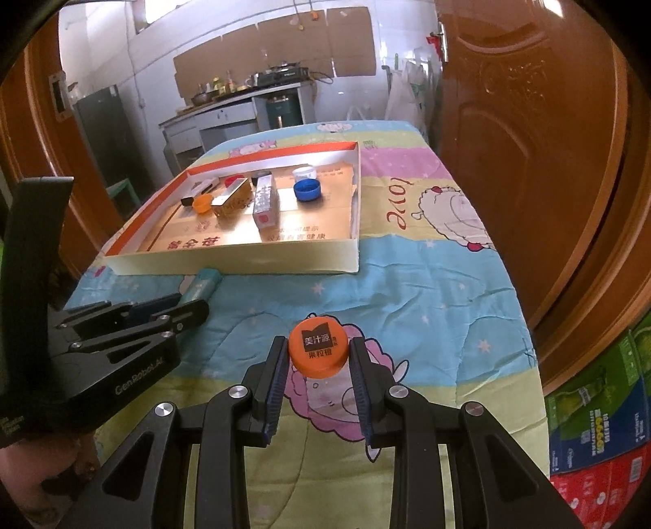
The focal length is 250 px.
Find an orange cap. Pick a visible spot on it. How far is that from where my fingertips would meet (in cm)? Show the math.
Where the fingertips would meet: at (322, 348), depth ≈ 12.9 cm
Orange cap: at (317, 342), depth ≈ 11.8 cm
Ahead = object depth − fingertip depth = 11.8 − 12.9 = -1.1 cm
Right of the fingertips ≈ -0.3 cm
Down from the fingertips ≈ -0.6 cm
Distance = √(ahead² + right² + down²) = √((-1.1)² + (-0.3)² + (-0.6)²) = 1.3 cm
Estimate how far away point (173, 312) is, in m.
0.148
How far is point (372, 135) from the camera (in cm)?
44.6
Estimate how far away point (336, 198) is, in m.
0.260
